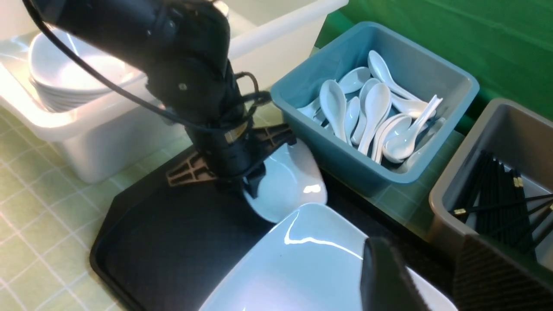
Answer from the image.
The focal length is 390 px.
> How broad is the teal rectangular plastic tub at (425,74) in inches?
Approximately 8.5 in.
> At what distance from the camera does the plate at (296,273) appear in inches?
Approximately 17.6 in.
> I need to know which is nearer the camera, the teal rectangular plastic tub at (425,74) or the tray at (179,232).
The tray.
